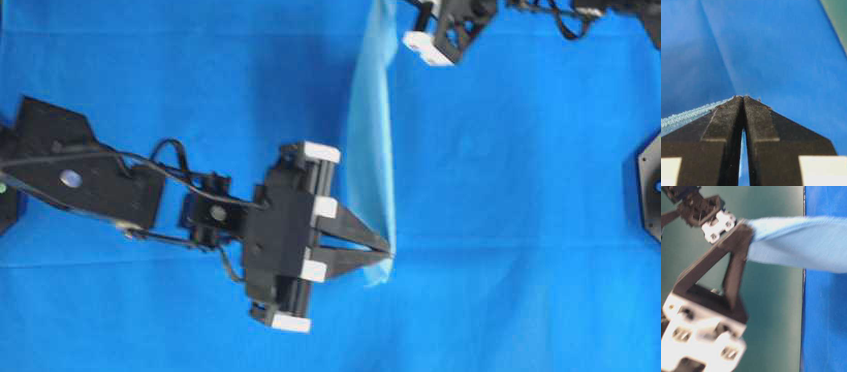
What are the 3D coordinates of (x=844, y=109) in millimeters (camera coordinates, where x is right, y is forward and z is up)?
(111, 363, -21)

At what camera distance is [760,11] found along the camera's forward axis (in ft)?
1.29

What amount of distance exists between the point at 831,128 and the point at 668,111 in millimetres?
190

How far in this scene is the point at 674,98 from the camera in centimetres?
34.0

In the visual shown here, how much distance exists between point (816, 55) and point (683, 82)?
0.17 m

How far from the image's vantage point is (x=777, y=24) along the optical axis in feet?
1.28

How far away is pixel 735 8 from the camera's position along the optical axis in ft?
1.27

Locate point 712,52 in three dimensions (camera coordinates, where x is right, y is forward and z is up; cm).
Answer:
(-5.1, 36.3, 4.9)

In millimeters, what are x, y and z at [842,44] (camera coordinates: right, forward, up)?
(118, 395, 64)

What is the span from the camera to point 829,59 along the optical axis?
0.38 meters

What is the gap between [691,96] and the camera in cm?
34.4

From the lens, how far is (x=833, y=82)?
0.37m

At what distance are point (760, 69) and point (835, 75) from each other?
9.7 centimetres

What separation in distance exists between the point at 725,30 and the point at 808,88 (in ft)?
0.42

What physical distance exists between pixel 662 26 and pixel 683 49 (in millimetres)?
41

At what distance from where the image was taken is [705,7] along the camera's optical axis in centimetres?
38.2

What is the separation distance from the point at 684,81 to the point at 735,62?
2.58 inches

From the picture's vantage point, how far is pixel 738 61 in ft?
1.19
